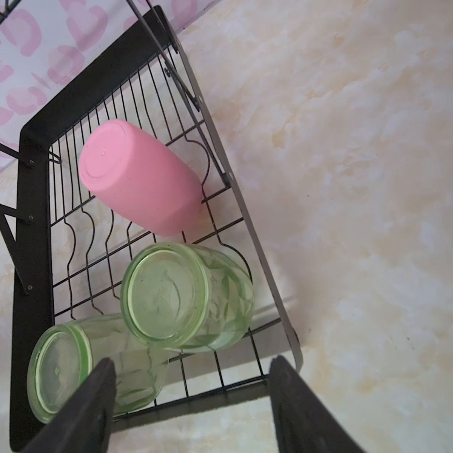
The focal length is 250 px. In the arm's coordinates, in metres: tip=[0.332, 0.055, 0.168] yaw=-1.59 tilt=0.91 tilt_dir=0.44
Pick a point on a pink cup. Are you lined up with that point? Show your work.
Pink cup: pixel (136, 176)
Where the gripper would land if lowered straight down: (273, 340)
Error right in the image ≈ -0.066 m
Error up in the image ≈ 0.114 m
Image right, in the arm's axes = (cos(yaw), sin(yaw)) = (cos(-1.59), sin(-1.59)) = (-0.019, -1.000)
Image up, in the arm's axes = (-sin(yaw), cos(yaw)) = (1.000, -0.019)
Move = error right * image right + error up * image up = -0.066 * (-0.019, -1.000) + 0.114 * (1.000, -0.019) = (0.115, 0.064) m
Target = tip + move = (0.332, 0.055) + (0.115, 0.064) = (0.447, 0.119) m
Distance to move = sqrt(0.115^2 + 0.064^2) = 0.132 m
Lined up (within 0.02 m)? 0.132 >= 0.02, so no
